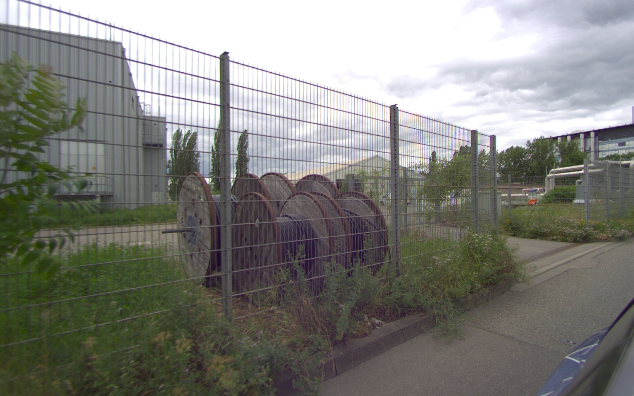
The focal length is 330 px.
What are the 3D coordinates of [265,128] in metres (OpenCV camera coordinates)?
(-0.44, -0.59, 3.07)

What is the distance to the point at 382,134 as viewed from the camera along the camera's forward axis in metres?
4.28

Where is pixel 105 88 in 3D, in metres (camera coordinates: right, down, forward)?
(-1.46, -0.71, 2.31)

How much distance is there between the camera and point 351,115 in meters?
3.84

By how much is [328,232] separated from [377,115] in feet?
5.46

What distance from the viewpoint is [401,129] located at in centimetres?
458

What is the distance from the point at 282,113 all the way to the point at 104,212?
20.4 metres

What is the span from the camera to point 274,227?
11.4 feet

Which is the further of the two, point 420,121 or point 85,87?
point 420,121

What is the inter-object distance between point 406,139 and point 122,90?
356cm

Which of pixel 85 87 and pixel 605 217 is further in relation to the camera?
pixel 605 217

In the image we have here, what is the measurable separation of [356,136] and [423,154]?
4.91ft

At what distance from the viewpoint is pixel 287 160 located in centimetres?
332

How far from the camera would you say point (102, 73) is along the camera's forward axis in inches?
88.0

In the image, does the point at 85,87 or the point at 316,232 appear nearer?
the point at 85,87

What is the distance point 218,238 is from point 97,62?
306 centimetres

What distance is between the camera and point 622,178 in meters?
13.2

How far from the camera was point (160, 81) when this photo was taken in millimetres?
2371

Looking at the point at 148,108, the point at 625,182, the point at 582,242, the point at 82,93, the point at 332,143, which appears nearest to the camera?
the point at 82,93

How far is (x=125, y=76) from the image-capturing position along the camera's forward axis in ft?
7.63

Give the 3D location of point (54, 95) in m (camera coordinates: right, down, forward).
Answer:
(-1.51, -0.56, 1.91)

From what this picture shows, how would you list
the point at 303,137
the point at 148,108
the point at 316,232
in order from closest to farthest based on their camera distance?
the point at 148,108
the point at 303,137
the point at 316,232

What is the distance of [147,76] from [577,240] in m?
12.9
